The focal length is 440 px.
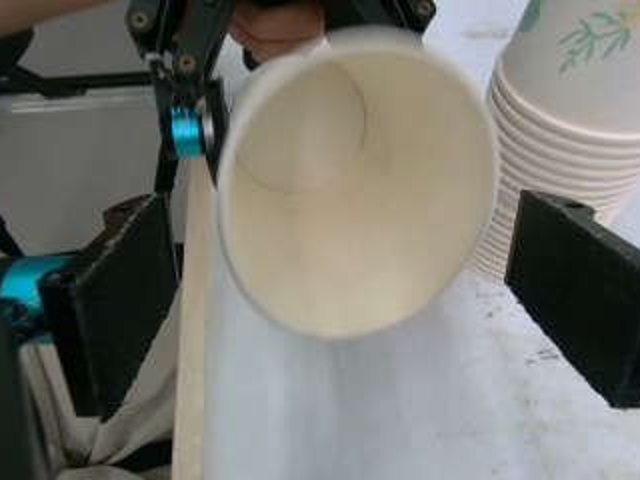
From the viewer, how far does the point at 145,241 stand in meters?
0.09

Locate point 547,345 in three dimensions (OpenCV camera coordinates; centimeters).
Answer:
(10.9, 5.0, 21.1)

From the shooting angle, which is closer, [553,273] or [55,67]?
[553,273]

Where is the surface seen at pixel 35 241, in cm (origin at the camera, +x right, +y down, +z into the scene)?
(-71.8, 0.2, 106.8)

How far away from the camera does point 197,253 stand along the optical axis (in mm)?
249

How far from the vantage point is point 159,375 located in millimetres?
338

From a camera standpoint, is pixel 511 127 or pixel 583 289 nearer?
pixel 583 289

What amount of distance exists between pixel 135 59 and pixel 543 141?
1.67 meters

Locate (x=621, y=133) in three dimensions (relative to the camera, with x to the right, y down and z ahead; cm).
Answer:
(10.1, -3.6, 14.8)

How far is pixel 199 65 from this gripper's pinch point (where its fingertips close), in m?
0.09

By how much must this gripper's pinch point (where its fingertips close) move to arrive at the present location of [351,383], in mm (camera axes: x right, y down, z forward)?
(9, 60, 89)

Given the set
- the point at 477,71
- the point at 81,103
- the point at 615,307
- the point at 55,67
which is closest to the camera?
the point at 615,307

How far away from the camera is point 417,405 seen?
0.641ft

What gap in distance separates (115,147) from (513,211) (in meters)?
1.31

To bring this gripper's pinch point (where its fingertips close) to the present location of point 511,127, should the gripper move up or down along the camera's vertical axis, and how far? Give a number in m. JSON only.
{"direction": "up", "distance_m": 0.050}

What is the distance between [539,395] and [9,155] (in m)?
1.52

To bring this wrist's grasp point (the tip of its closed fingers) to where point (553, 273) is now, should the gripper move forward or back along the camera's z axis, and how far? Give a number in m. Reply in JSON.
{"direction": "back", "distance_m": 0.021}

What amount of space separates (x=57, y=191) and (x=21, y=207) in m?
0.10

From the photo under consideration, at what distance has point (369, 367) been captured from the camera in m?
0.21

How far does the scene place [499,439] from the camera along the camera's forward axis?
0.19 meters

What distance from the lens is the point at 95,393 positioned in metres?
0.07

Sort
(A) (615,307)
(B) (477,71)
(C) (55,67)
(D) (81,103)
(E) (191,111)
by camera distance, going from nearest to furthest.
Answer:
(A) (615,307) → (E) (191,111) → (B) (477,71) → (D) (81,103) → (C) (55,67)

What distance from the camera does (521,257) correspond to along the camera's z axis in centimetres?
10.4

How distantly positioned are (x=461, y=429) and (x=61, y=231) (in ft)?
3.79

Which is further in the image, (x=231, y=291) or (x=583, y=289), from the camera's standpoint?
(x=231, y=291)

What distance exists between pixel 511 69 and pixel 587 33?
0.03 meters

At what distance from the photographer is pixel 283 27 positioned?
199 mm
